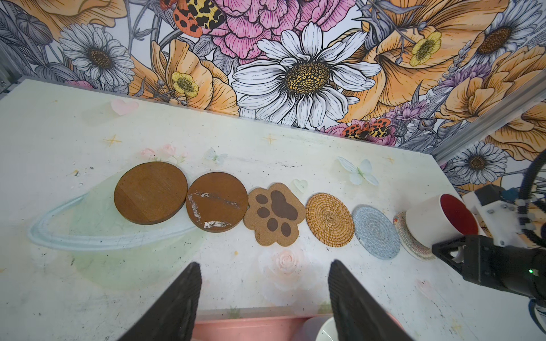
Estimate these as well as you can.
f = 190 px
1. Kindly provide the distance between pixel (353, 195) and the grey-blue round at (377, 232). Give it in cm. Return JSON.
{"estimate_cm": 8.8}
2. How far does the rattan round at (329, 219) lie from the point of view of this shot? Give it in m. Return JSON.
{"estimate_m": 0.393}
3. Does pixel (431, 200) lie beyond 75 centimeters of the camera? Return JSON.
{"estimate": false}
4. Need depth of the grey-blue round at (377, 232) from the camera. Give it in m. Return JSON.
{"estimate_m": 0.406}
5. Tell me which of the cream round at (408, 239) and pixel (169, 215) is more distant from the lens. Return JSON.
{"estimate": "cream round at (408, 239)"}
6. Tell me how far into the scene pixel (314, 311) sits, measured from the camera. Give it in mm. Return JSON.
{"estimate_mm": 297}
